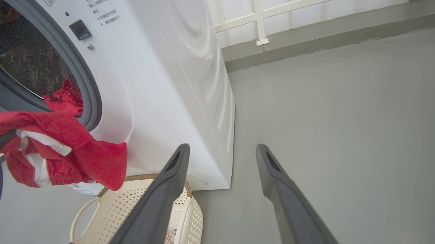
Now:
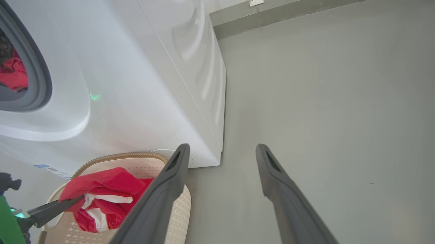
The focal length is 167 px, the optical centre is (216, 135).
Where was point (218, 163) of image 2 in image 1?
[228, 186]
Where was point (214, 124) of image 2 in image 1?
[226, 151]
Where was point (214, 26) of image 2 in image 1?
[226, 62]
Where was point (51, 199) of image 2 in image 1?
[79, 215]
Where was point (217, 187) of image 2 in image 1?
[227, 208]
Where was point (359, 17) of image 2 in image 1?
[355, 57]
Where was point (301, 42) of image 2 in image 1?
[302, 79]
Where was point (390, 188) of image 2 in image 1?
[383, 215]
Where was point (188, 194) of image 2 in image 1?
[199, 211]
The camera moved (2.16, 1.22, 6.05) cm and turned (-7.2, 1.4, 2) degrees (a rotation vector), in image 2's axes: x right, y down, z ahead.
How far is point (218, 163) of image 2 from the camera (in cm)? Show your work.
Match in image 1: (228, 186)
Lens distortion: small
Corrected for the turn = (228, 186) rotated by (7.2, -1.4, -2) degrees = (225, 163)
Disparity in x = 225 − 218 = 7 px, too small to triangulate
Estimated depth ≈ 40.3 cm
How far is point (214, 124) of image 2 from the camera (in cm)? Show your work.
Match in image 1: (226, 151)
Lens distortion: small
Corrected for the turn = (226, 151) rotated by (7.2, -1.4, -2) degrees = (222, 130)
Disparity in x = 222 − 214 = 8 px, too small to triangulate
Estimated depth ≈ 40.7 cm
